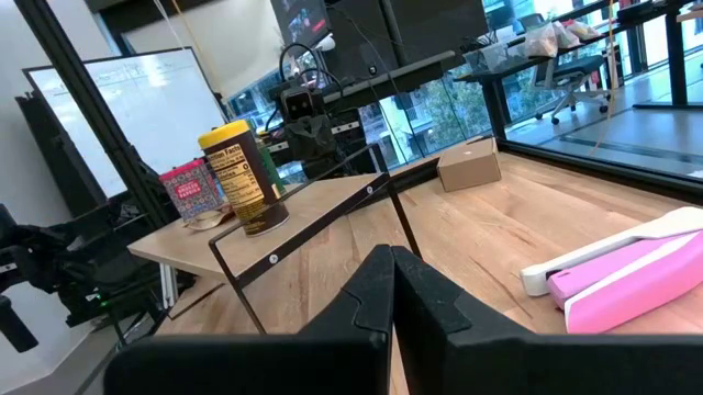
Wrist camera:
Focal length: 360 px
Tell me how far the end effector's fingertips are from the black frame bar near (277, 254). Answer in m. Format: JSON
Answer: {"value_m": 0.197}
